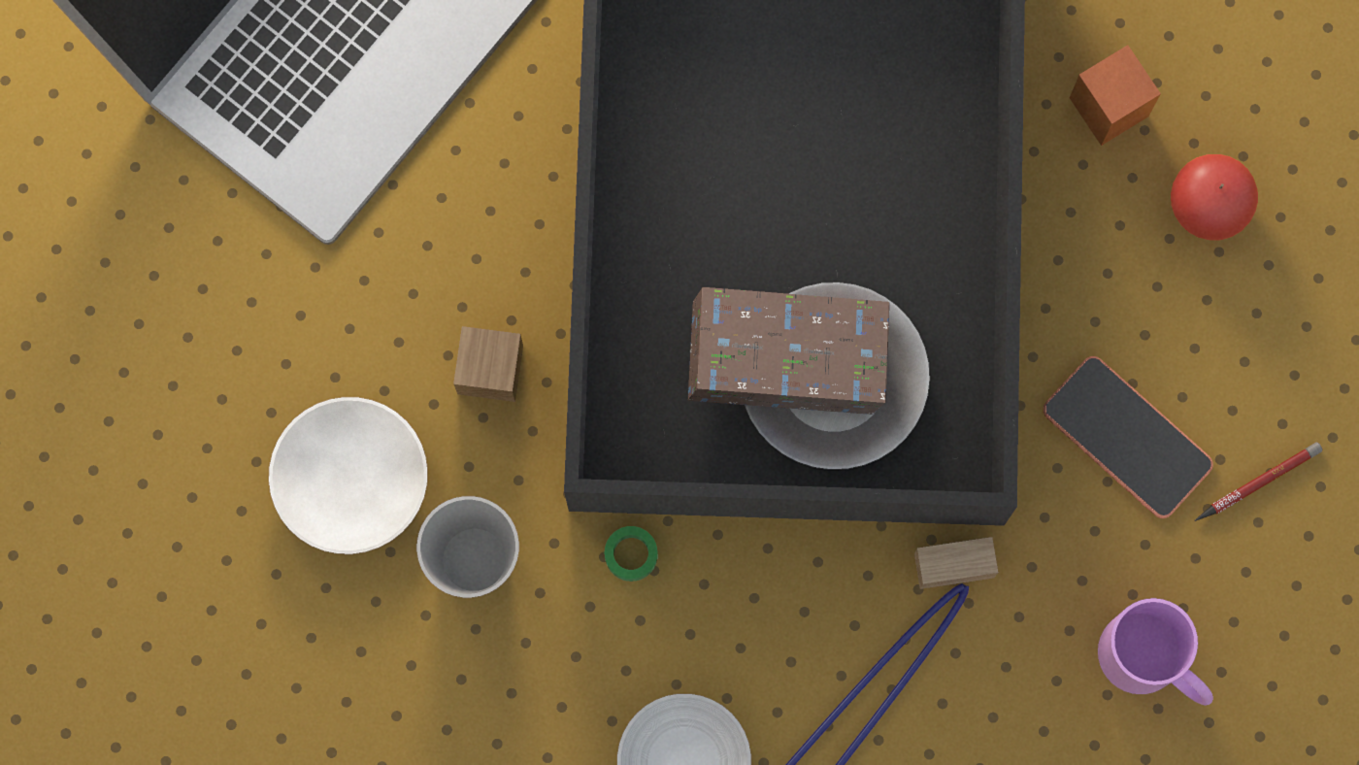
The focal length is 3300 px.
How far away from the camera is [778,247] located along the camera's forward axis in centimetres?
307.1

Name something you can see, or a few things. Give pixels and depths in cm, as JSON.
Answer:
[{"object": "cup", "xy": [468, 547], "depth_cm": 302.0}]

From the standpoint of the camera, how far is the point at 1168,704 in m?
2.997

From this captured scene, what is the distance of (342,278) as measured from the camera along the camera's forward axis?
3.070 metres

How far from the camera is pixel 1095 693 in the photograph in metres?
2.999

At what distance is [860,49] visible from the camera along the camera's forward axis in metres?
3.106

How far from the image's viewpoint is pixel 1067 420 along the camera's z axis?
303.6cm

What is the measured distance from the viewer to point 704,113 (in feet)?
10.154

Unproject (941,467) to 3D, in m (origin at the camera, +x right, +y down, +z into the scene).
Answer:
(0.241, 0.078, 3.034)

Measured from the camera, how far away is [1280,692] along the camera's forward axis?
2999 millimetres

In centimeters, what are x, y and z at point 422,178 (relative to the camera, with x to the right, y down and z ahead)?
(-24.0, -19.1, 308.7)

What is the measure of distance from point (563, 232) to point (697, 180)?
135mm

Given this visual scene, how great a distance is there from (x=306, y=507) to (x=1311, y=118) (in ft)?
3.300

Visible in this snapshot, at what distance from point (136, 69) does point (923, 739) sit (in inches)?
37.39

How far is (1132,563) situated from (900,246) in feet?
1.192
